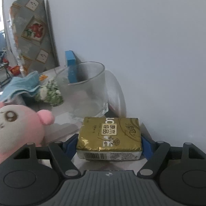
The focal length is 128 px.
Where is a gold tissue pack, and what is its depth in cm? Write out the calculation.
Position in the image: (110, 137)
Edge pixels: (77, 138), (141, 139)
Apparent size = sqrt((141 - 77)^2 + (139 - 138)^2) = 64 px
Real size: about 6.0 cm
Distance = focal length * real size / apparent size = 128 * 6.0 / 64 = 12.0 cm
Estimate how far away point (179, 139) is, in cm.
11.4
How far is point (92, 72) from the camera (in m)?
0.200
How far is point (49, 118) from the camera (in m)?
0.157
